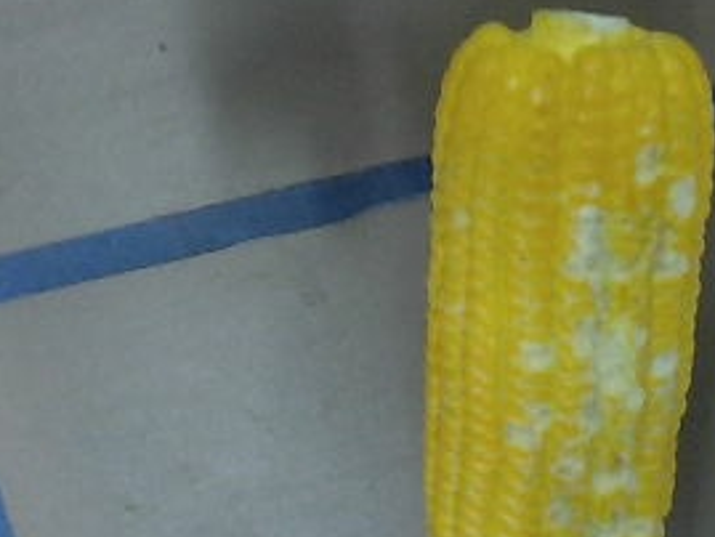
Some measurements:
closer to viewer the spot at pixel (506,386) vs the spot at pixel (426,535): The spot at pixel (506,386)
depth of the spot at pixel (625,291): 21 centimetres
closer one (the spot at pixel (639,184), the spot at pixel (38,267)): The spot at pixel (639,184)
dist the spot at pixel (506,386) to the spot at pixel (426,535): 7 centimetres
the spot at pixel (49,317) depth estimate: 27 centimetres
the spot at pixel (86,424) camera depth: 27 centimetres
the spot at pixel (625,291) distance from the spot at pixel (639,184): 2 centimetres
